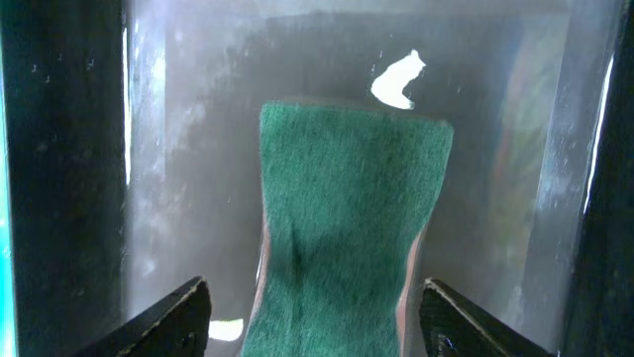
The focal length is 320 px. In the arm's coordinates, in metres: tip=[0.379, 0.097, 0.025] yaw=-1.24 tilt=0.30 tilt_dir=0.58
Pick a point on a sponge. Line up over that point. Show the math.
Sponge: at (347, 218)
Where the gripper would land: (313, 293)
Error right in the image ≈ 0.009 m
Error up in the image ≈ 0.023 m
Image right, in the arm's axes = (cos(yaw), sin(yaw)) = (cos(-1.24), sin(-1.24)) = (0.325, -0.946)
Image up, in the arm's axes = (-sin(yaw), cos(yaw)) = (0.946, 0.325)
Move = error right × image right + error up × image up = 0.009 × (0.325, -0.946) + 0.023 × (0.946, 0.325) = (0.025, -0.001) m
Goal = tip + move = (0.379, 0.097) + (0.025, -0.001) = (0.404, 0.096) m
Length of the move = √(0.025² + (-0.001)²) = 0.025 m
Lined up before moving (within 0.02 m)? 0.025 ≥ 0.02, so no
